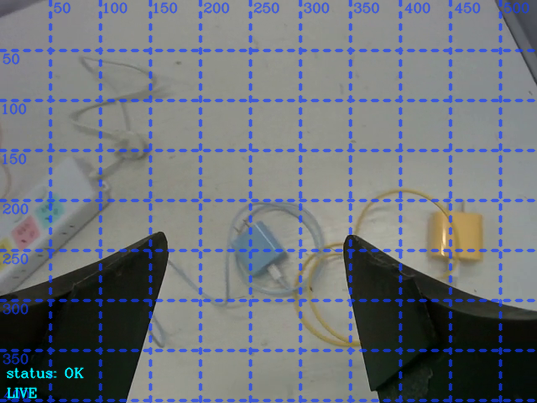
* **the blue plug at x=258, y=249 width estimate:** 4.5 centimetres
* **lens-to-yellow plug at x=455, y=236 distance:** 29.6 centimetres
